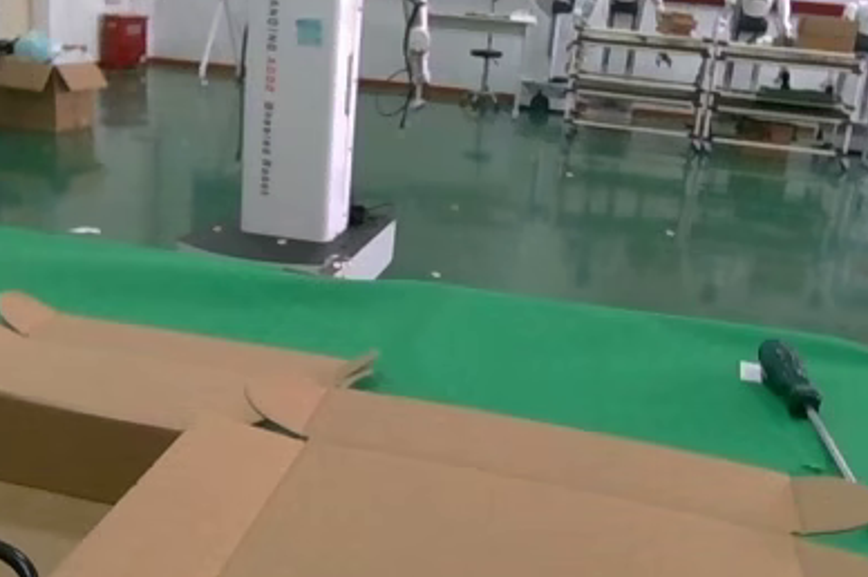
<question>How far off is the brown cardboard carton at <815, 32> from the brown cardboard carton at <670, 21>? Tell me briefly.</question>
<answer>Straight line: 1.008 metres.</answer>
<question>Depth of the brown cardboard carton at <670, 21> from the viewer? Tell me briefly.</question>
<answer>6.435 metres, roughly.</answer>
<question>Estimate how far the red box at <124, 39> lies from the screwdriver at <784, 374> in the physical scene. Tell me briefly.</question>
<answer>That's roughly 7.027 metres.</answer>
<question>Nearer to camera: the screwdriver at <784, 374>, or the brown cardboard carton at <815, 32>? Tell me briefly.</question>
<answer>the screwdriver</answer>
